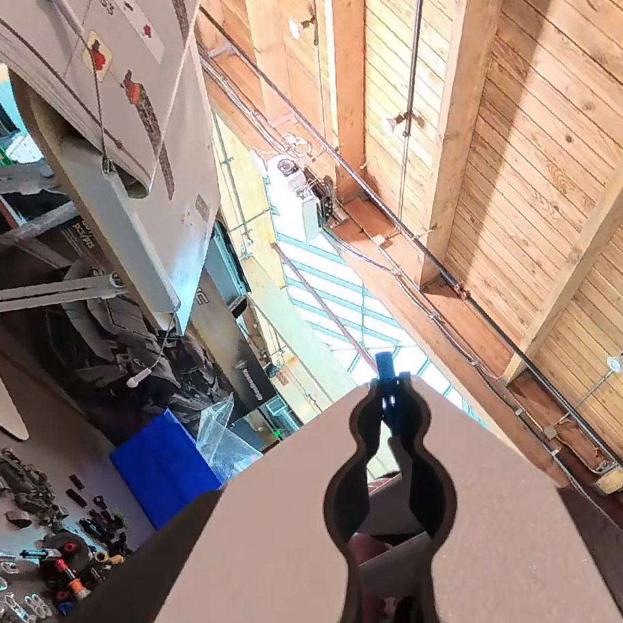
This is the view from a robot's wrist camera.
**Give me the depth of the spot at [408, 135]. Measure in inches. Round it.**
about 188 inches

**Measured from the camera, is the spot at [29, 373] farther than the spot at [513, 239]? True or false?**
false

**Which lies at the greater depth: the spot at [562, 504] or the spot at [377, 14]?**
the spot at [377, 14]

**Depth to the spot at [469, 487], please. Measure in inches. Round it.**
about 3 inches

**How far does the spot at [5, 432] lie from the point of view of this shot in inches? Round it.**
about 19 inches

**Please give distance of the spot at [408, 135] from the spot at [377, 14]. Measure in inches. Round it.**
about 31 inches

